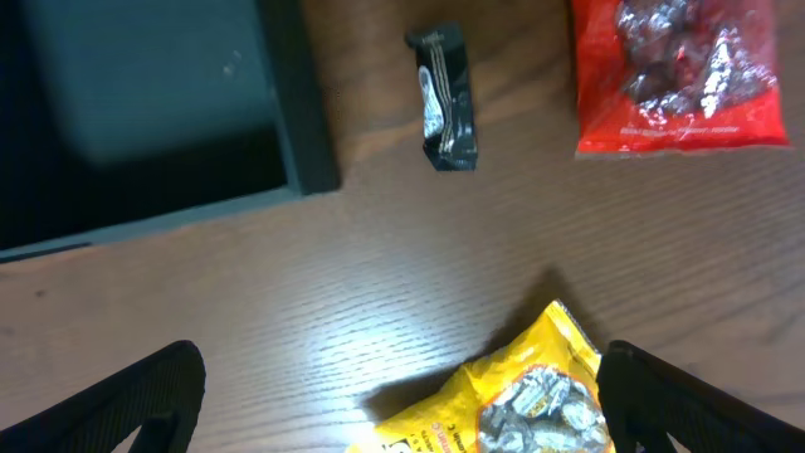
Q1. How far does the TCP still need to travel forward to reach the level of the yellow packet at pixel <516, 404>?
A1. Only counting the approach direction, the yellow packet at pixel <516, 404> is forward of the fingertip plane by 10.2 centimeters.

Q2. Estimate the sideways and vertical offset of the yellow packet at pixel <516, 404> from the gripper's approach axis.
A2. The sideways and vertical offset from the gripper's axis to the yellow packet at pixel <516, 404> is 6.8 centimeters to the right and 12.4 centimeters down.

